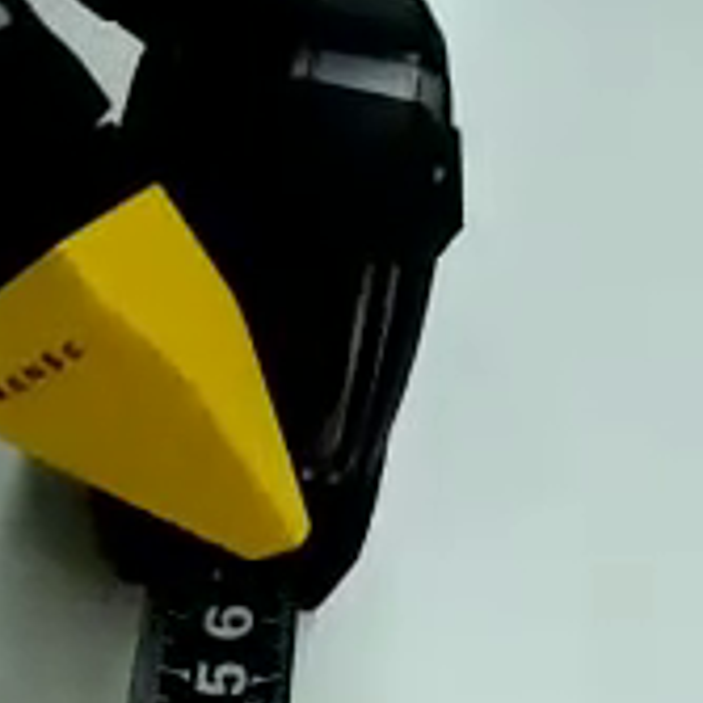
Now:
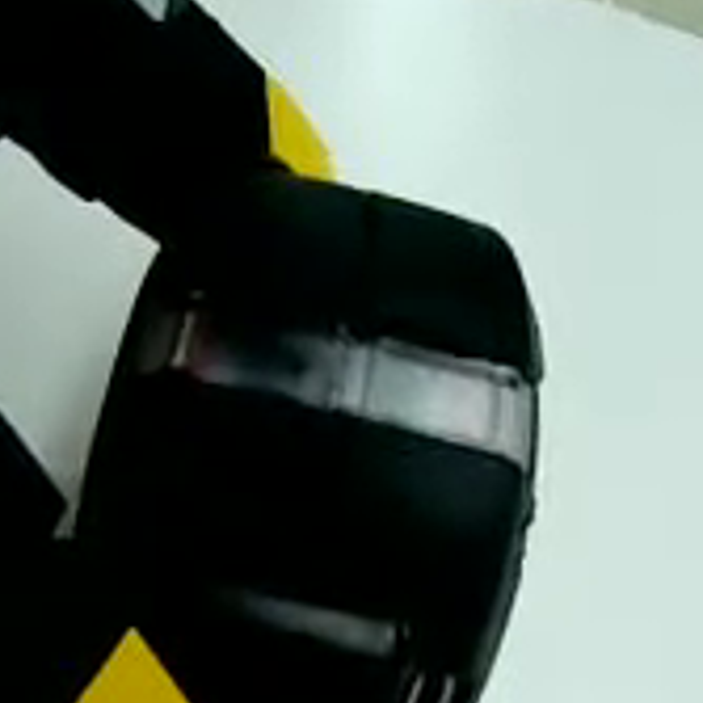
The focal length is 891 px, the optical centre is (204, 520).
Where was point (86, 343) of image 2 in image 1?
hidden
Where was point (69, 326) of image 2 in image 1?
hidden
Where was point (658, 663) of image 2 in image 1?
[645, 412]
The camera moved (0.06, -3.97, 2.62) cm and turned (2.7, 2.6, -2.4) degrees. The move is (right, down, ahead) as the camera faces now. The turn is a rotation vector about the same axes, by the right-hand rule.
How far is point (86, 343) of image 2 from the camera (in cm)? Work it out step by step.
Match in image 1: hidden, so can't triangulate
Depth by eye ≈ 19.0 cm
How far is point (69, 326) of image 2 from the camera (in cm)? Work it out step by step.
Match in image 1: hidden, so can't triangulate
Depth by eye ≈ 19.2 cm
